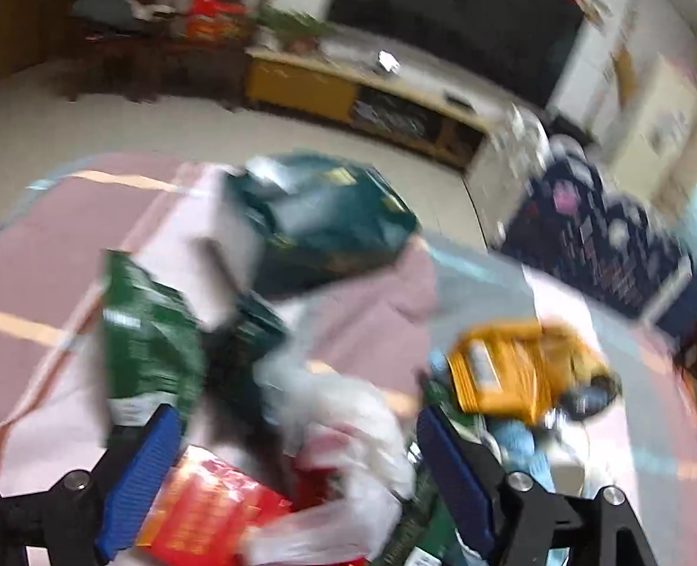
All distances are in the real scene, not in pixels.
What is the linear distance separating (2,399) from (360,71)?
7.396 ft

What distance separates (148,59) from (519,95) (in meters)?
2.464

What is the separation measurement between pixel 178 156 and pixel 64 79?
6.994ft

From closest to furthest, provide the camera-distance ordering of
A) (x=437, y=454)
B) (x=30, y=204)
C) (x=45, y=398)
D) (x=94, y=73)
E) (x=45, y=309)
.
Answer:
(x=437, y=454)
(x=45, y=398)
(x=45, y=309)
(x=30, y=204)
(x=94, y=73)

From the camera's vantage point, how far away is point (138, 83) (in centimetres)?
176.1

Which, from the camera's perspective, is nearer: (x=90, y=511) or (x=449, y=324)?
(x=90, y=511)

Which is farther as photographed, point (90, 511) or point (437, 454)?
point (437, 454)

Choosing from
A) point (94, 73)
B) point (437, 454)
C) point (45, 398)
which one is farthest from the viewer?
point (94, 73)

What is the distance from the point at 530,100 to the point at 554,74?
0.305 meters

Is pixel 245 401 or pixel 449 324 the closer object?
pixel 245 401

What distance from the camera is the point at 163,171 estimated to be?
1.169ft

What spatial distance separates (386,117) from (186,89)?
4.574ft

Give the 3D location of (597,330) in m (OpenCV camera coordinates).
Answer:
(0.368, 0.058, 0.433)

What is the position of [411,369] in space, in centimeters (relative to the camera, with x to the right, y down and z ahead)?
(4.9, 6.4, 26.7)

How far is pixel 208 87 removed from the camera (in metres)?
2.157

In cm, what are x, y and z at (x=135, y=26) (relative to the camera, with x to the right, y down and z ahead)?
(-123.4, -167.4, 155.0)

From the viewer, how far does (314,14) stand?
191.6 cm

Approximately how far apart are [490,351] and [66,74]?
12.265 ft

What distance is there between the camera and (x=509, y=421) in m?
0.202

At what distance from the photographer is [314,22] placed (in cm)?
175.4

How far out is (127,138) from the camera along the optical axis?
1445 mm

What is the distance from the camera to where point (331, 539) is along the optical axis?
0.383ft

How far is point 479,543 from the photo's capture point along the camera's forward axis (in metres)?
0.064
